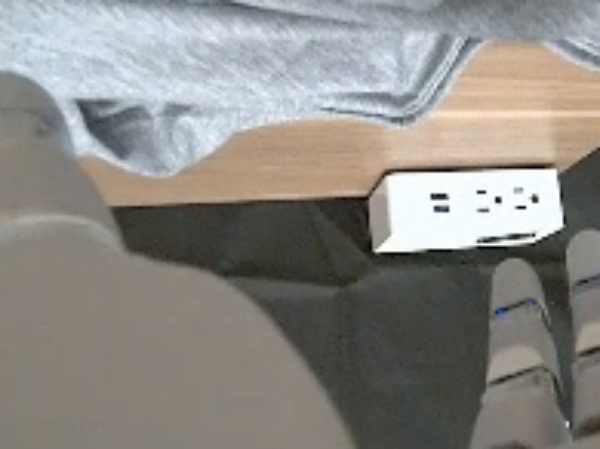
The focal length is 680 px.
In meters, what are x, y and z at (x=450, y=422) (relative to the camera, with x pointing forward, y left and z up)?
(0.528, -0.123, -0.147)

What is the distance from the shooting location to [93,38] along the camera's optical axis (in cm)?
21.2

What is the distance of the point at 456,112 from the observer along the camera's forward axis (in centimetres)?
40.7

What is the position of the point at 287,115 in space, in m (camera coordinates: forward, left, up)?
(0.295, 0.003, 0.042)

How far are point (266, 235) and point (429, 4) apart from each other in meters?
0.375

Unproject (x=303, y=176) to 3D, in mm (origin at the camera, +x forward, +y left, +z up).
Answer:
(511, -6, 31)

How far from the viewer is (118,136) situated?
278mm

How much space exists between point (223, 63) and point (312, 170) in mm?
269

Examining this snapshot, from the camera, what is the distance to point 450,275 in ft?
1.842

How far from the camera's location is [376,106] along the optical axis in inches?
10.98

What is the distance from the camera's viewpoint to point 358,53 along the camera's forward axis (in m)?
0.246

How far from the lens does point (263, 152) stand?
17.92 inches

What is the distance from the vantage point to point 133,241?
1.830 ft

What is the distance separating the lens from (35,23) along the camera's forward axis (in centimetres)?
20.4
